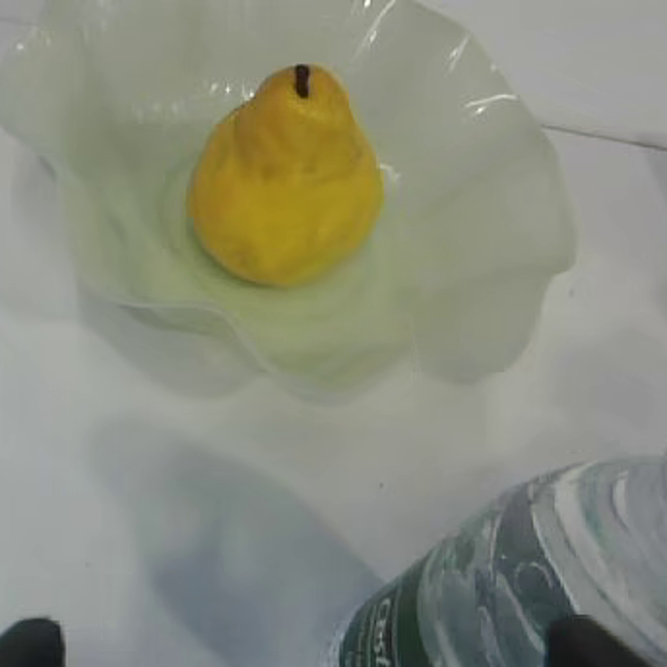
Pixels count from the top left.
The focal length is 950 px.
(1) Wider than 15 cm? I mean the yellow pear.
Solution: no
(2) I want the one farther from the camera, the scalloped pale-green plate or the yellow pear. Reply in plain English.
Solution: Looking at the scalloped pale-green plate and the yellow pear, the one further back is the scalloped pale-green plate.
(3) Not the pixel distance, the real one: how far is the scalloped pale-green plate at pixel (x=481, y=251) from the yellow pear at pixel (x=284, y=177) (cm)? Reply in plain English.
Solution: The distance separating the scalloped pale-green plate and the yellow pear is roughly 10.9 cm.
